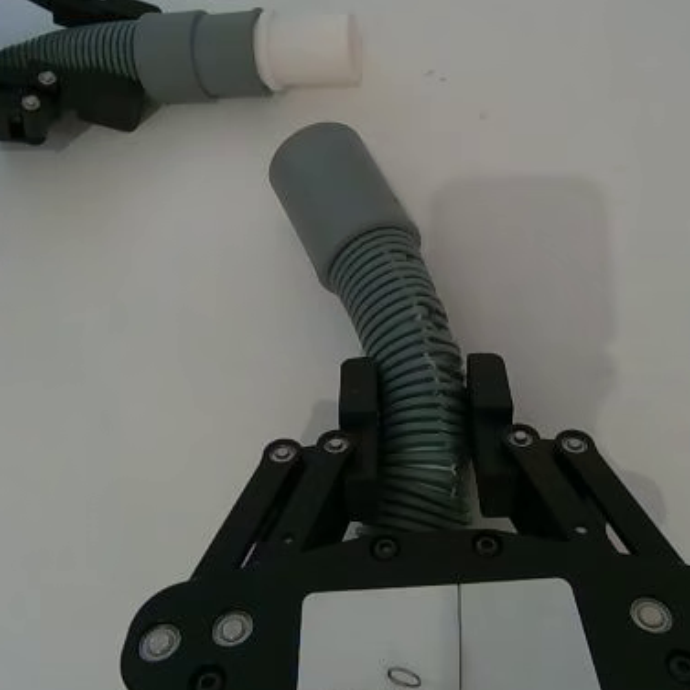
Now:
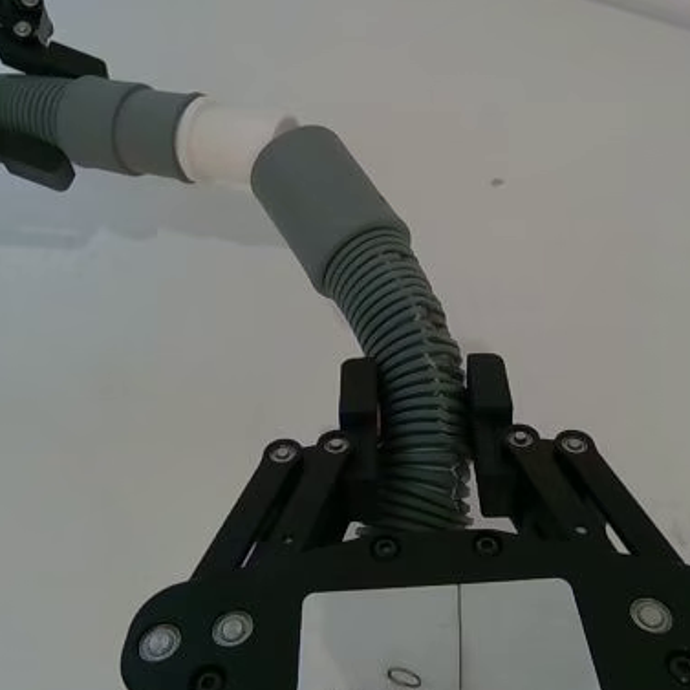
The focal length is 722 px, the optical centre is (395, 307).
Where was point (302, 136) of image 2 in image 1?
moved
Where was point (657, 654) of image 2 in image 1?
on the gripper
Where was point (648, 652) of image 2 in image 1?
on the gripper
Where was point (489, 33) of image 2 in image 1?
out of view
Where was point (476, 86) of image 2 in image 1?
out of view
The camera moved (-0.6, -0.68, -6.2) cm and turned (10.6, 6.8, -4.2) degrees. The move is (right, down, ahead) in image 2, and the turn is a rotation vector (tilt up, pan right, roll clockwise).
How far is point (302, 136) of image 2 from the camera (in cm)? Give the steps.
Match in image 1: it moved, so can't triangulate
Estimated depth: about 18.6 cm
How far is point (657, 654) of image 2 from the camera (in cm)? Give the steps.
Match in image 1: it moves with the camera, so can't triangulate
Estimated depth: about 10.0 cm
